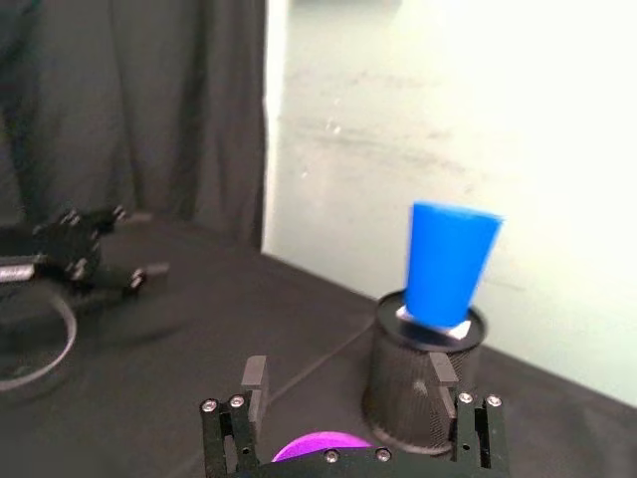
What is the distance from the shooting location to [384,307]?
308 millimetres

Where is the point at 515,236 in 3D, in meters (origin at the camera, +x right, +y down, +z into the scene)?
(0.338, -0.005, 0.669)

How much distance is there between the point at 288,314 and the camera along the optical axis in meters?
0.475

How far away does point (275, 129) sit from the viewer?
3.143 feet

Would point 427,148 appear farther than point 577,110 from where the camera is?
Yes

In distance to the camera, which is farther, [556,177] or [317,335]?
[556,177]

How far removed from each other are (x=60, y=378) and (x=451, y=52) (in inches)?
28.05

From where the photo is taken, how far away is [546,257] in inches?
25.40

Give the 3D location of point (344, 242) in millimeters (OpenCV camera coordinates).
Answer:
(63, 7, 905)

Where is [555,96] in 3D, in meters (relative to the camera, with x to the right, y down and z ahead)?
(0.360, -0.217, 0.586)

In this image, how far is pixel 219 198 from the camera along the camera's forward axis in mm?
934

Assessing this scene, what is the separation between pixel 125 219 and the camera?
15.53 inches

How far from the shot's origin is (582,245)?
1.998 ft

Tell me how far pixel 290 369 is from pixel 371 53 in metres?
0.630

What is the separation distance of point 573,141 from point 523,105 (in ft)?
0.311

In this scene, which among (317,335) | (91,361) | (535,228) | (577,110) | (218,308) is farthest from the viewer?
(535,228)

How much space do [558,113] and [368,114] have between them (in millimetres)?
336

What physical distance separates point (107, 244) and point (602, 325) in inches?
31.63

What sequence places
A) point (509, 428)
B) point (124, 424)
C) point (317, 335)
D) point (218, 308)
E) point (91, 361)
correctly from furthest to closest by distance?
point (218, 308) > point (317, 335) > point (91, 361) > point (509, 428) > point (124, 424)

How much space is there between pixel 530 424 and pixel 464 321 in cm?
12.7

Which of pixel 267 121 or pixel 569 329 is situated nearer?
pixel 569 329

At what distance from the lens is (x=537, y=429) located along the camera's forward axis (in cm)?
32.6

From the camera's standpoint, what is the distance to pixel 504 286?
700 millimetres
